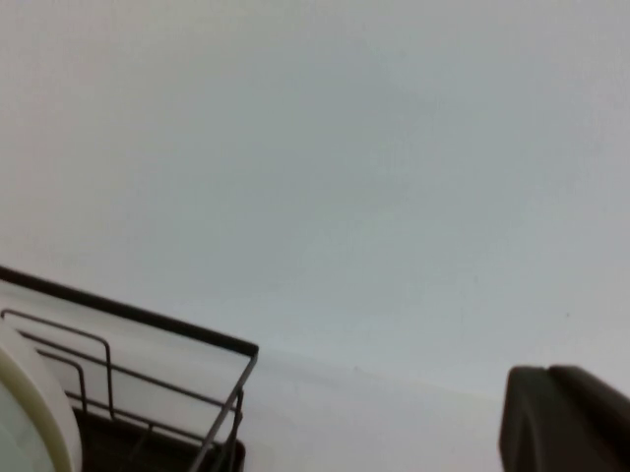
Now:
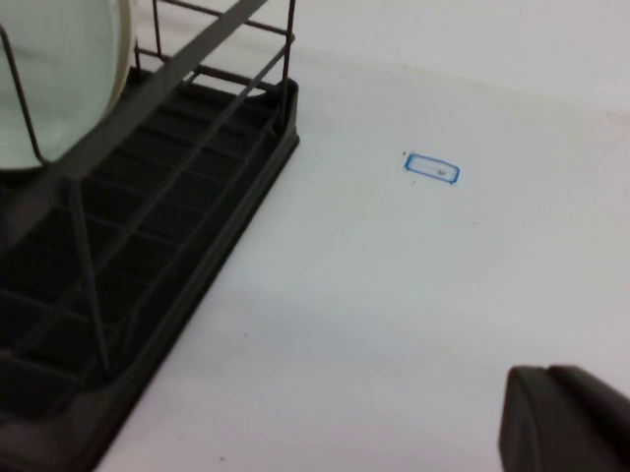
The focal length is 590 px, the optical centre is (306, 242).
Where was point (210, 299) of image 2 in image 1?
out of view
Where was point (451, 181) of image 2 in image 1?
out of view
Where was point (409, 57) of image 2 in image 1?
[360, 366]
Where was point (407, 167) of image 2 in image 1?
out of view
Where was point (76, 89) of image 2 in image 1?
out of view
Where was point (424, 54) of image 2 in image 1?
[375, 365]
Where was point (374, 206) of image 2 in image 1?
out of view
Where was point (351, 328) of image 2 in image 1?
out of view
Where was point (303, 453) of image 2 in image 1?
out of view
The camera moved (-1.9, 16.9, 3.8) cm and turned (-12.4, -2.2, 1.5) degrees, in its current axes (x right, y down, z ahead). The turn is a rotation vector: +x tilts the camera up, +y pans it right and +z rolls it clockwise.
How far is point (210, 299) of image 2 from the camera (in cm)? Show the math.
Same point in image 1: out of view, so can't triangulate
Depth by eye ≈ 34.1 cm
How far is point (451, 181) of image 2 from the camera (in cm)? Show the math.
Same point in image 1: out of view, so can't triangulate
Depth by eye ≈ 43.8 cm
